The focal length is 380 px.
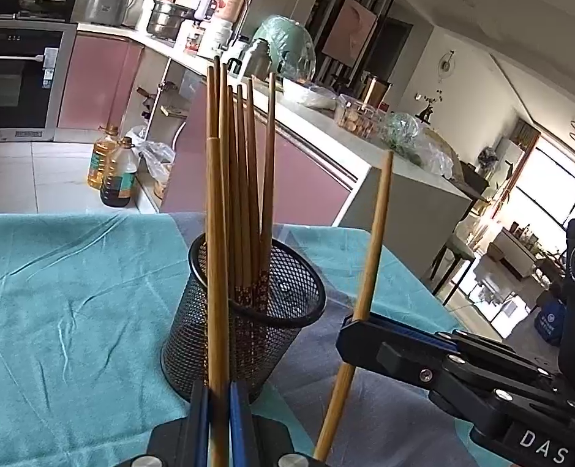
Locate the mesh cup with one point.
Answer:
(244,328)

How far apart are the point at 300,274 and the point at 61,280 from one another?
19.0 cm

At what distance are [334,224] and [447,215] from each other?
1.634 ft

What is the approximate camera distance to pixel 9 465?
0.132 metres

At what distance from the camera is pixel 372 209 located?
2.718 ft

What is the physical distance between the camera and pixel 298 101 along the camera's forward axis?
3.686ft

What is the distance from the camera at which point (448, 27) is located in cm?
402.6

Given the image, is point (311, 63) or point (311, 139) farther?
point (311, 63)

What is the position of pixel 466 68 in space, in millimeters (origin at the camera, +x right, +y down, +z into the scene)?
(2650, -2439, 4639)

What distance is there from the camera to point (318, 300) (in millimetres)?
229

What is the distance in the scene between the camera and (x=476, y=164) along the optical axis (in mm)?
6010

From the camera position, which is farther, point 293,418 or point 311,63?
point 311,63

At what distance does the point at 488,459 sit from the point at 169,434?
380 millimetres

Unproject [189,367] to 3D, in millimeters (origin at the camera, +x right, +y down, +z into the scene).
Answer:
(-61, 85, 223)

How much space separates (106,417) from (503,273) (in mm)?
4904

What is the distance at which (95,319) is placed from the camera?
250 millimetres

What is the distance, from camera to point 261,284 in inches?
9.89
